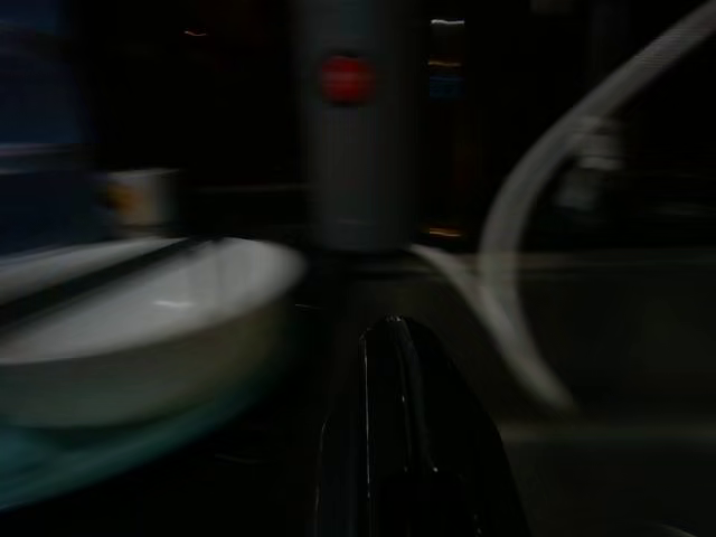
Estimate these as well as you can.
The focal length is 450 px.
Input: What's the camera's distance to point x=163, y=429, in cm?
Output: Around 15.7 centimetres.
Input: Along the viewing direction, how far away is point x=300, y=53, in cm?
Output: Around 39.8 centimetres.
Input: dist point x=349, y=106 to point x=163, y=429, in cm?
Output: Around 30.9 centimetres.
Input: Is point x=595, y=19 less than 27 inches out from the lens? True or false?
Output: True.
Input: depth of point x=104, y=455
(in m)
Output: Around 0.144 metres.
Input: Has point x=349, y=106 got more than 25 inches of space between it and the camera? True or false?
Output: False.
